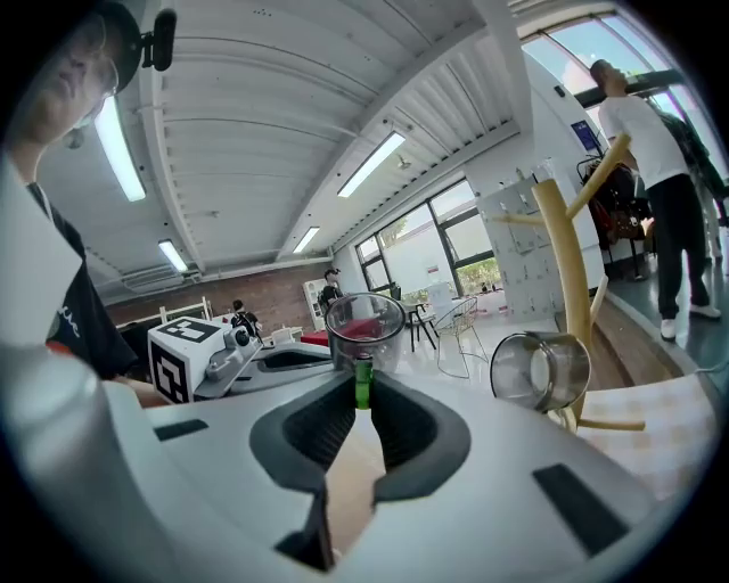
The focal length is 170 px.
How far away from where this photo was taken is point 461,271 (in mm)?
3141

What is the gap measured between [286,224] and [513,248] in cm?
395.9

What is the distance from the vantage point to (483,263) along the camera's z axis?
2.795m

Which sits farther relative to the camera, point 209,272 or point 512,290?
point 209,272

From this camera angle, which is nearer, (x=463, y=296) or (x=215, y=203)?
(x=215, y=203)

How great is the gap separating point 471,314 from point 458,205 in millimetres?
2077

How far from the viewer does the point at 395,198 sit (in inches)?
134.97

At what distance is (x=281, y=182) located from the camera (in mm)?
2088

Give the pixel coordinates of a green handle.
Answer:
(362, 382)

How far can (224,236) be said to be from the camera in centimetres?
271.7

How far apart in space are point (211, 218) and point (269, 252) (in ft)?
6.097

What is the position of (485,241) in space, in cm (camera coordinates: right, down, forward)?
(224.5, -86.3, 269.6)

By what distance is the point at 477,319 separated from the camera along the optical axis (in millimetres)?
2568

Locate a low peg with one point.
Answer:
(615, 426)

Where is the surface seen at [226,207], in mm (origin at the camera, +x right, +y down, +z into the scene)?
(-2068, -1232, 2052)

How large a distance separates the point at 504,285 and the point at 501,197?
4.020 ft

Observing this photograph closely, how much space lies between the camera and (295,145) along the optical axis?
1557mm

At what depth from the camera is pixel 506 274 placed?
2002mm
